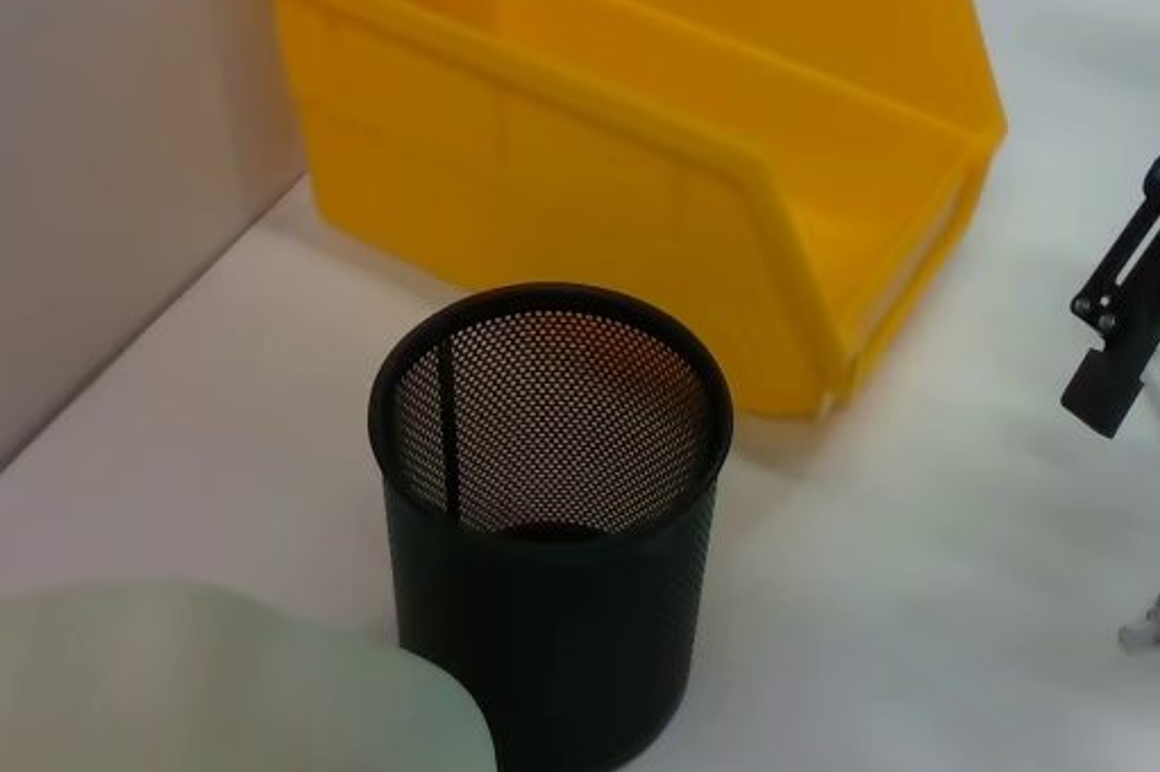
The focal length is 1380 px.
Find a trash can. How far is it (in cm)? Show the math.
Position in the image: (552, 645)
Edge pixels: (394, 557), (711, 510)
Size in the image = √((711 − 394)² + (557 − 510)²) = 320 px
Real size ≈ 7.3 cm
Distance from the camera = focal length × real size ÷ size in the image = 1380 × 7.3 ÷ 320 = 31.5 cm
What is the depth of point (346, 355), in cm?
46.4
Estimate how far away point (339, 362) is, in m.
0.462
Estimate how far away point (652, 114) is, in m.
0.376
